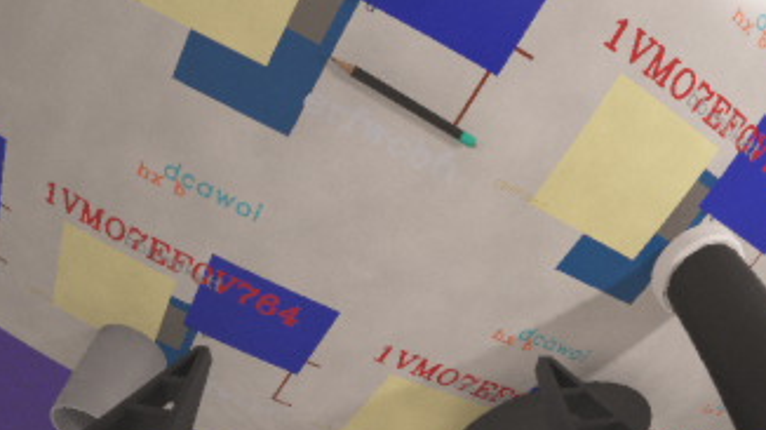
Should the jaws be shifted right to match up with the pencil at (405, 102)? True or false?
true

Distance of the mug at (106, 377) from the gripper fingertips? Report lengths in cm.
39.4 cm

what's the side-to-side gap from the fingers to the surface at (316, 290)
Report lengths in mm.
56 mm left

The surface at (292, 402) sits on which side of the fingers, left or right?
left

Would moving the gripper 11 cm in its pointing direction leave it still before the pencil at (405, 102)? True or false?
true

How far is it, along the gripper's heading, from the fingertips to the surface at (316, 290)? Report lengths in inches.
10.0 in

